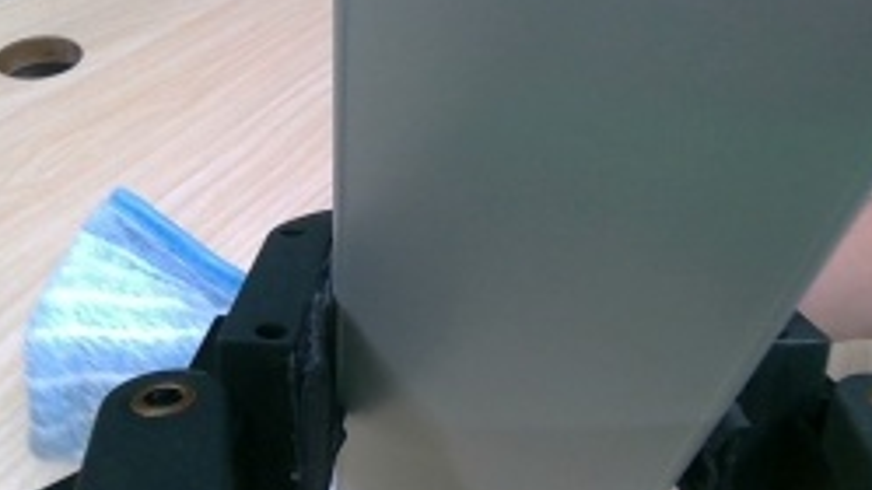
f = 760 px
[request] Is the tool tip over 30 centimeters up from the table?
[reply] no
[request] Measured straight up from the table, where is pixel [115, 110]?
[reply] 0.0 centimeters
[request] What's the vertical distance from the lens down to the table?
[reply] 25.0 centimeters
